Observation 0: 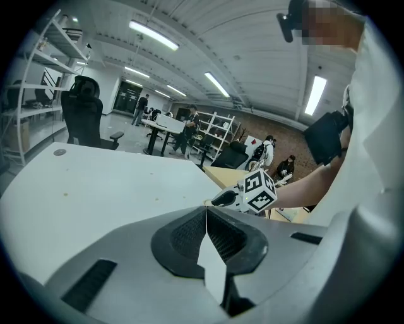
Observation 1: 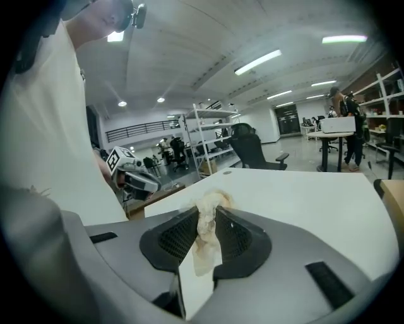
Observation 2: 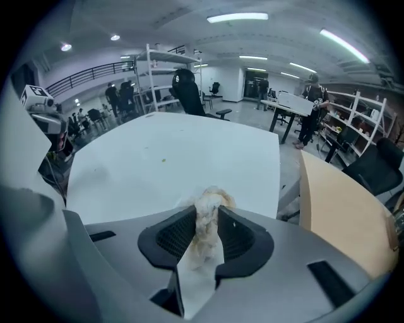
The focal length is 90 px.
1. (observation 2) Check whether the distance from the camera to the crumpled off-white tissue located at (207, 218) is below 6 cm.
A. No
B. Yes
A. No
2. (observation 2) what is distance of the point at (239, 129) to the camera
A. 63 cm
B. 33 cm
B. 33 cm
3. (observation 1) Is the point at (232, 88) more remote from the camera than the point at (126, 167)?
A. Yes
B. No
A. Yes
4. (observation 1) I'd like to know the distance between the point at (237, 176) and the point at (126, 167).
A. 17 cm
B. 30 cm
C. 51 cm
C. 51 cm
